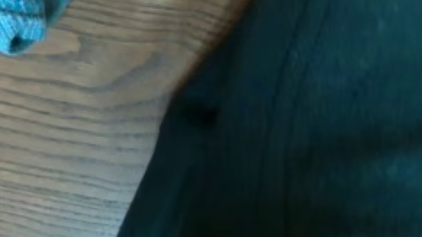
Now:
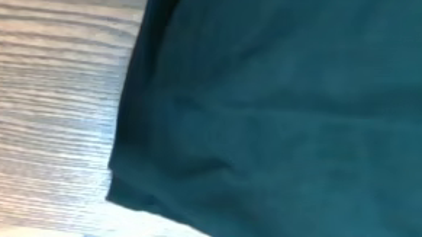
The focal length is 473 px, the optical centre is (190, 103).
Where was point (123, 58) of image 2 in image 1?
out of view
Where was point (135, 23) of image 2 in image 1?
out of view
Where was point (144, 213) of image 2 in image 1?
out of view
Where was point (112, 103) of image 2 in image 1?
out of view
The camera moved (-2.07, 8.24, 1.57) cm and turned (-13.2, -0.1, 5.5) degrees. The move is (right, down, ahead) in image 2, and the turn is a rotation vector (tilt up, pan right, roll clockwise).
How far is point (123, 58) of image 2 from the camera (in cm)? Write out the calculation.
Same point in image 1: out of view, so can't triangulate
Depth ≈ 26.6 cm
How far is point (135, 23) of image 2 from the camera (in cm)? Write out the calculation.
Same point in image 1: out of view, so can't triangulate
Depth ≈ 25.6 cm
